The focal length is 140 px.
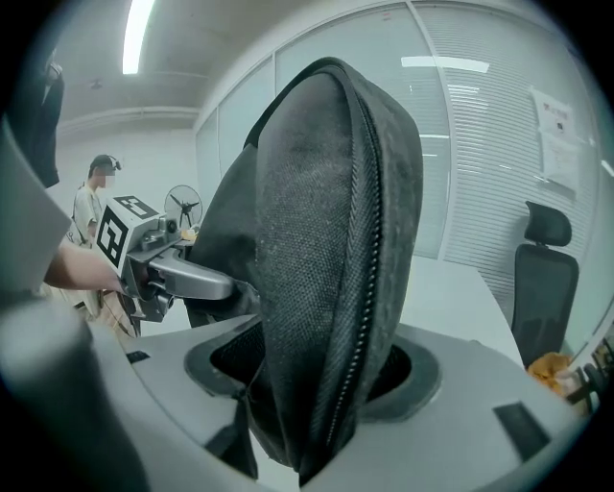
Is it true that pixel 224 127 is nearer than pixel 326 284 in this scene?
No

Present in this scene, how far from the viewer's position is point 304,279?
6.0cm

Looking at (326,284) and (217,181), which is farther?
(217,181)

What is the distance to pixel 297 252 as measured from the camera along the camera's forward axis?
62 millimetres

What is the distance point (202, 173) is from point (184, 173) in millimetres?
468

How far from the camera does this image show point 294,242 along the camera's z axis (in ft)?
0.21

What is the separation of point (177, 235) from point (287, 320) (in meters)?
0.22

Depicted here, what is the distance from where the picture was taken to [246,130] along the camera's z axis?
1.11m

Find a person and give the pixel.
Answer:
(92,194)

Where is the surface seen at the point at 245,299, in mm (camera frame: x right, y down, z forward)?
(-72, 62, 154)

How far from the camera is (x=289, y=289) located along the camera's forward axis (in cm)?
6.2

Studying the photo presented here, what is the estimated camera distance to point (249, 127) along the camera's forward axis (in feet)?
3.53

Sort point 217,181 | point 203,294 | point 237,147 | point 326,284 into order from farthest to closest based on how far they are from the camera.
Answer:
1. point 217,181
2. point 237,147
3. point 203,294
4. point 326,284

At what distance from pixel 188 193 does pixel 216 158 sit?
0.94 metres

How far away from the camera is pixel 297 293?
0.198ft

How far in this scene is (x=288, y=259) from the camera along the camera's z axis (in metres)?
0.06

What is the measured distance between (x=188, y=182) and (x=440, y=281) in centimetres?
336.0

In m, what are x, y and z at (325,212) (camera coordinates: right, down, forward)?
(0.008, -0.014, 0.062)
